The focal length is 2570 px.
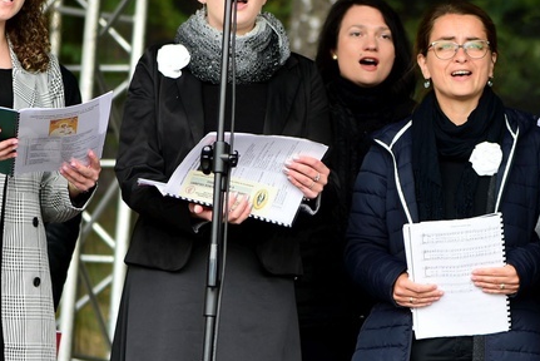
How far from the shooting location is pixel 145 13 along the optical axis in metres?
13.8

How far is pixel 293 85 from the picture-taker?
24.8ft

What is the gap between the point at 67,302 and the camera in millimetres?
13364

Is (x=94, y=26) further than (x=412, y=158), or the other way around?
(x=94, y=26)

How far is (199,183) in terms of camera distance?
687cm

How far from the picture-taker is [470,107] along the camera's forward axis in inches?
311

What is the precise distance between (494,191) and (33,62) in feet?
4.67

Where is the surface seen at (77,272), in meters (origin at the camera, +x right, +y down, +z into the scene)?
(-1.00, 0.48, 13.41)

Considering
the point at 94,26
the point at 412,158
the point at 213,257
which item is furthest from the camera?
the point at 94,26

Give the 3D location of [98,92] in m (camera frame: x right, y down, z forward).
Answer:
(-0.86, -0.44, 12.94)

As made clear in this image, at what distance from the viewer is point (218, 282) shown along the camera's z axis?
6.50m

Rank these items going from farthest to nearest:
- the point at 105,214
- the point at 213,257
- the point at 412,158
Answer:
the point at 105,214
the point at 412,158
the point at 213,257

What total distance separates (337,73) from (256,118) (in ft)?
7.07

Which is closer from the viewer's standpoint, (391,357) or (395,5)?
(391,357)

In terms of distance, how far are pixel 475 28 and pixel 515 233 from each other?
77cm

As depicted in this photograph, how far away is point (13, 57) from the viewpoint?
23.4 ft

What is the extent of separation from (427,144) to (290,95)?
459 millimetres

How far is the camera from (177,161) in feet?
23.9

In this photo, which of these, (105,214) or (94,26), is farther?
(105,214)

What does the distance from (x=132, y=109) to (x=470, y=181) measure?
1034 mm

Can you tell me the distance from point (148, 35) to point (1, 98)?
13802 mm

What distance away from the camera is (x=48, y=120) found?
20.9 ft

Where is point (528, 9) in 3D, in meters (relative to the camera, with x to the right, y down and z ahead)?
(1.98, -1.32, 19.77)
